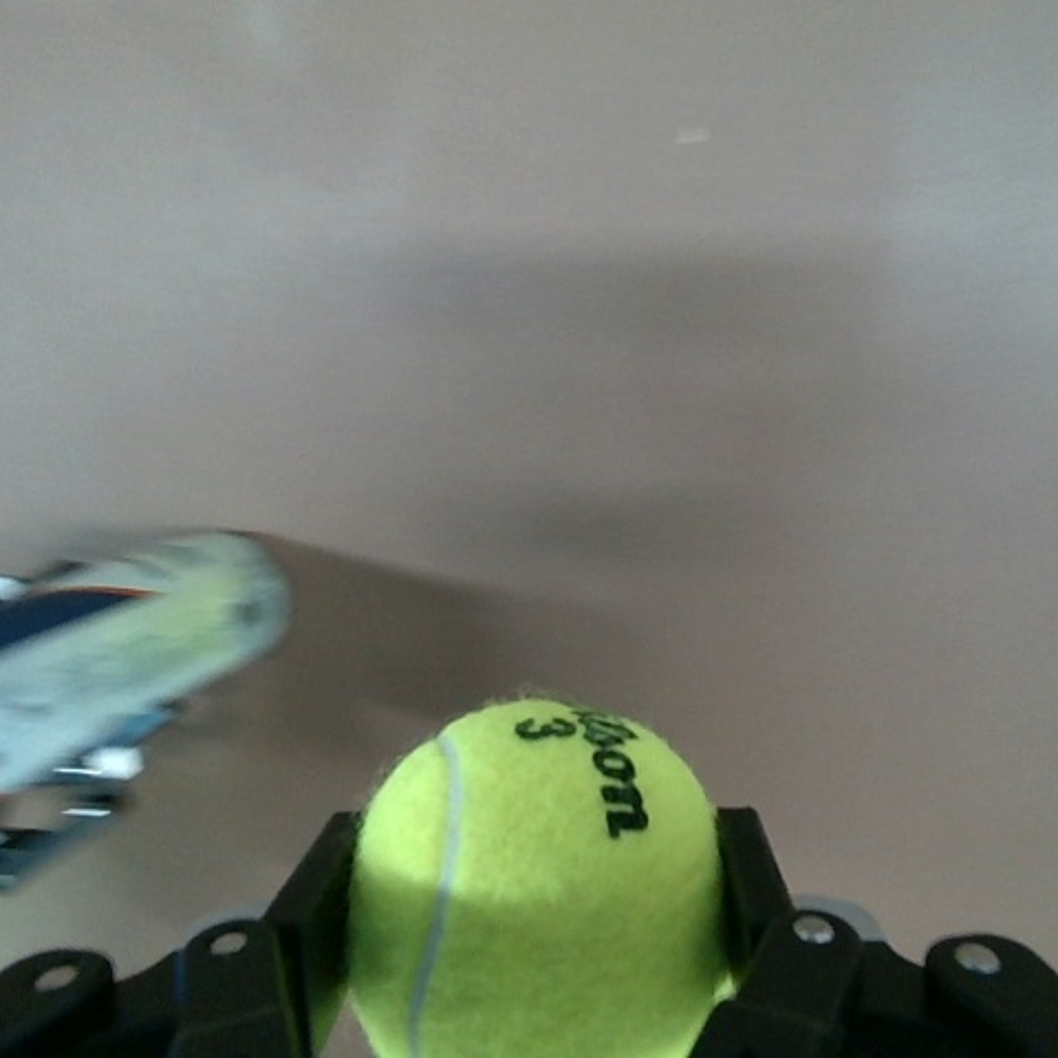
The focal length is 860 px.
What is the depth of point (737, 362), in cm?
35.2
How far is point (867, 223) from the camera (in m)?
0.322
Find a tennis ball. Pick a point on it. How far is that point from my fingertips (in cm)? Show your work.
Where the fingertips would meet: pixel (544, 843), depth ≈ 16.4 cm
Tennis ball: pixel (538, 882), depth ≈ 12.4 cm
Forward = object depth - fingertip depth = 12.4 - 16.4 = -4.0 cm
Right of the fingertips ≈ 0.2 cm
Down from the fingertips ≈ -0.9 cm
Distance = sqrt(forward^2 + right^2 + down^2) = sqrt((-4.0)^2 + 0.2^2 + (-0.9)^2) = 4.1 cm
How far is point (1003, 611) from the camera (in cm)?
34.7
